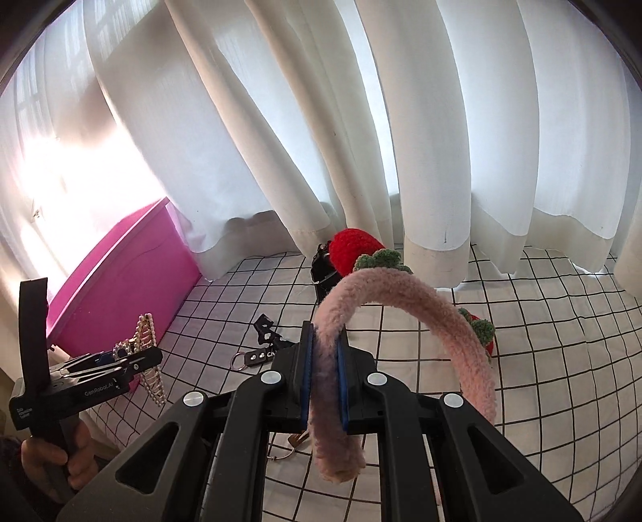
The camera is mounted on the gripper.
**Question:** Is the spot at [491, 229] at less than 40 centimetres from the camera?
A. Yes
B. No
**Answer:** A. Yes

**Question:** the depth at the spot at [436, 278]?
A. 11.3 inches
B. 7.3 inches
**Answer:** A. 11.3 inches

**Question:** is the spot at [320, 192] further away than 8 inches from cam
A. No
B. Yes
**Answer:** B. Yes

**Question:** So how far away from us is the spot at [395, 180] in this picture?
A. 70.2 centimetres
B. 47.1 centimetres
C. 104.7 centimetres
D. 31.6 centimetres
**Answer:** D. 31.6 centimetres

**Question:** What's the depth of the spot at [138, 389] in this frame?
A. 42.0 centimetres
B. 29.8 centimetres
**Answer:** B. 29.8 centimetres

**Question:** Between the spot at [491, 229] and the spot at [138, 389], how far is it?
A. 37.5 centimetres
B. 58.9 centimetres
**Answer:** B. 58.9 centimetres

